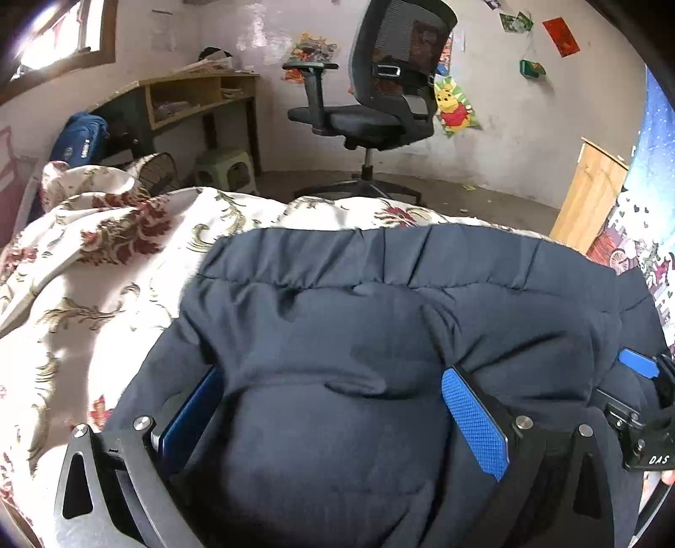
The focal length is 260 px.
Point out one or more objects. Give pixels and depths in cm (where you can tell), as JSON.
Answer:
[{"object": "bare grey floor", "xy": [484, 200], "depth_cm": 145.7}, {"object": "wooden desk", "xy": [198, 90], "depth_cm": 64.9}, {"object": "green stool", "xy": [225, 168], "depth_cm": 111.4}, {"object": "black mesh office chair", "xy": [379, 92]}, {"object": "wooden cabinet", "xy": [591, 194]}]

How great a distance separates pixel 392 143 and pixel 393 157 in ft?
2.861

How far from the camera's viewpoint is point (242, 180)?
124.6 cm

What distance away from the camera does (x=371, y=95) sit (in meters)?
0.601

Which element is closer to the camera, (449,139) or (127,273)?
(127,273)

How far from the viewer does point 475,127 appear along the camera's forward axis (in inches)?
51.08

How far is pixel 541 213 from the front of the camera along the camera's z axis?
1443mm

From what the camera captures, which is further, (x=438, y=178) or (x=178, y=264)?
(x=438, y=178)

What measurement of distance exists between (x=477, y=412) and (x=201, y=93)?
1.155 meters

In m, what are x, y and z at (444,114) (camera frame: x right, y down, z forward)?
(0.717, -1.165, 1.272)

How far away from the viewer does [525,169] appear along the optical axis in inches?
56.36

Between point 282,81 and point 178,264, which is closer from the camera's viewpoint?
point 178,264

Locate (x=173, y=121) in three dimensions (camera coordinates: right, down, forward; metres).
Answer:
(-0.477, -0.514, 0.532)

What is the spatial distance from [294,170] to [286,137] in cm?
24.7

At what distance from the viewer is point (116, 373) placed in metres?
0.170

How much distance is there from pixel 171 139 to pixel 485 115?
1.946 m

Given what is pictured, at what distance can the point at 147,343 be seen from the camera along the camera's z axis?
19.8 cm

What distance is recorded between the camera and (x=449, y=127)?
1.337 metres
